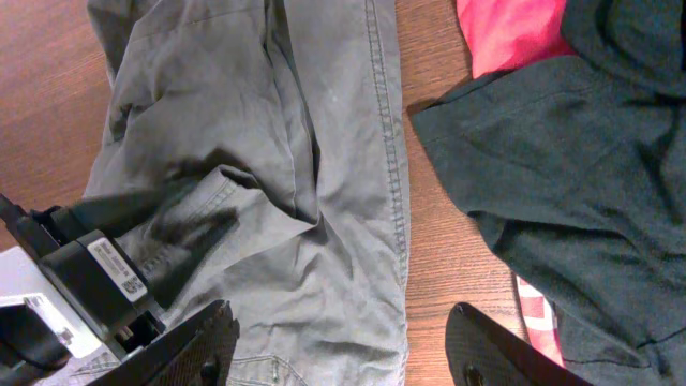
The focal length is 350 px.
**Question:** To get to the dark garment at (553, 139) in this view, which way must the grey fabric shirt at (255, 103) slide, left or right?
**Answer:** right

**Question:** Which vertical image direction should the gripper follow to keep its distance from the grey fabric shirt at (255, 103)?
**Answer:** down

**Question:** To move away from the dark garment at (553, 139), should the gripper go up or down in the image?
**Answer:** down

